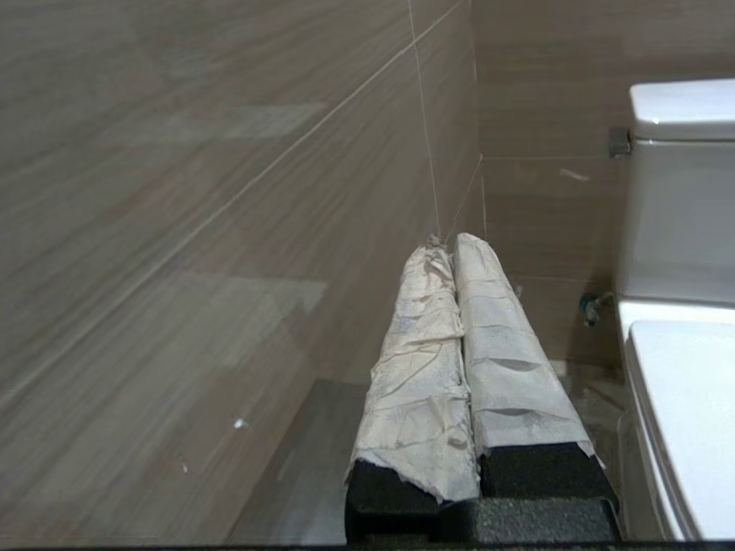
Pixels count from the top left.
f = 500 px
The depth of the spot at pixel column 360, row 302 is 48.1 cm.
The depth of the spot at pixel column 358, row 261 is 47.3 cm.
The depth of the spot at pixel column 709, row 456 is 53.5 cm.
